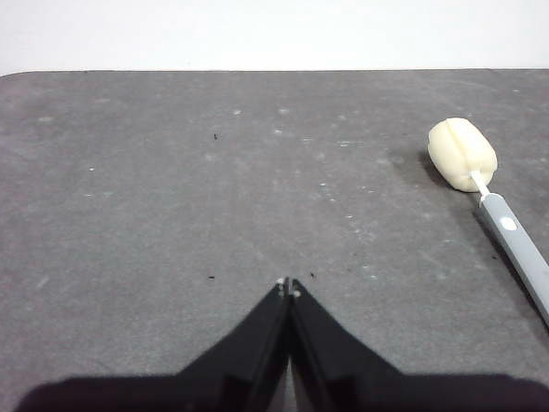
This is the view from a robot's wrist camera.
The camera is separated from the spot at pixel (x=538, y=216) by 0.381 m.
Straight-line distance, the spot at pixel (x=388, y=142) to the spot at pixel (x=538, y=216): 0.189 m.
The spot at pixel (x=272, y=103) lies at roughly 0.616 m from the camera.
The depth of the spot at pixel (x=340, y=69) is 0.763 m.
